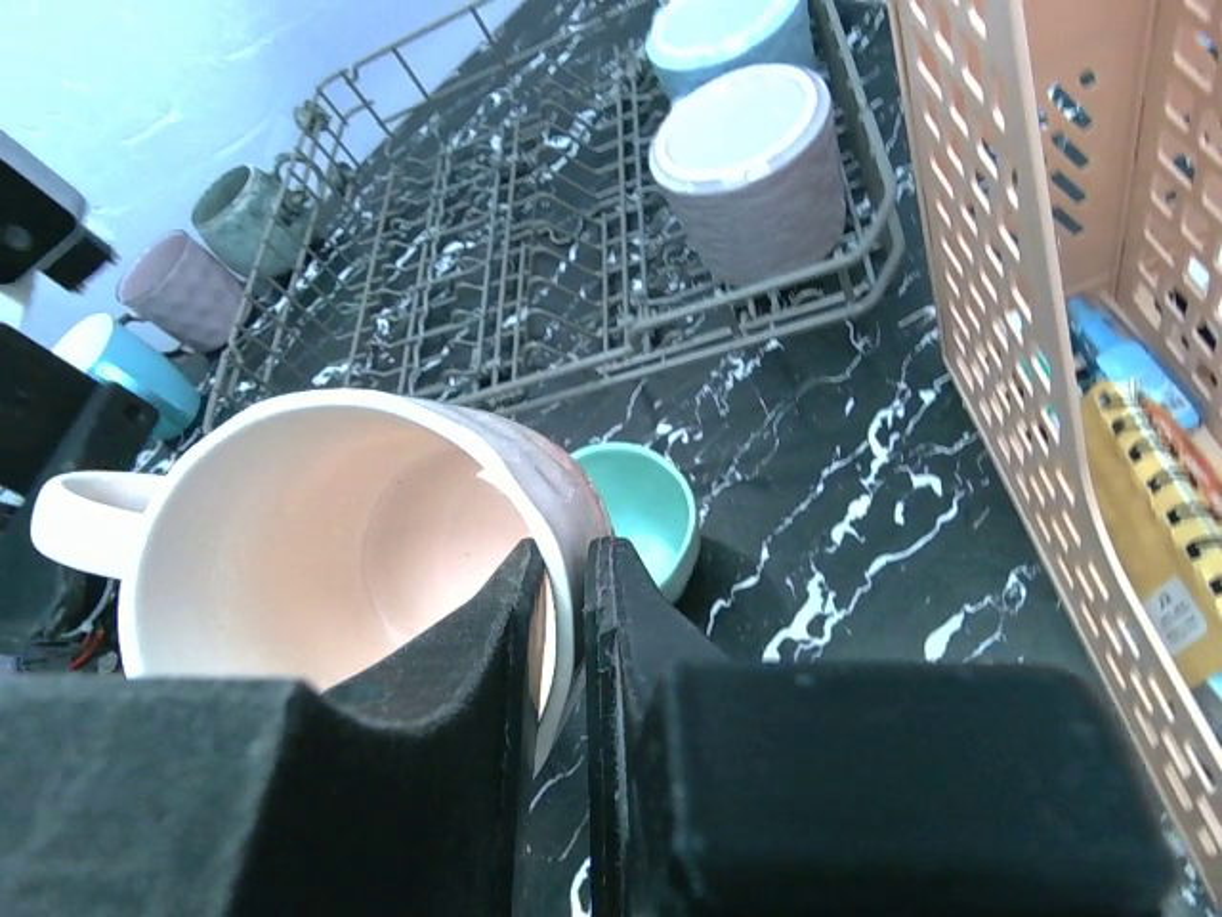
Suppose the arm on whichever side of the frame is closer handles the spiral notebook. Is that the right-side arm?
yes
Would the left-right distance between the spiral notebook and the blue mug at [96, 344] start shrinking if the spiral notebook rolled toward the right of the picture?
no
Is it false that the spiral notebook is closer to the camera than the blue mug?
no
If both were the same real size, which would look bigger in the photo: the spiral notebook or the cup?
the spiral notebook
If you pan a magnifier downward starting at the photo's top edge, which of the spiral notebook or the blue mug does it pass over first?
the blue mug
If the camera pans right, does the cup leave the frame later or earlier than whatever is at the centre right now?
earlier
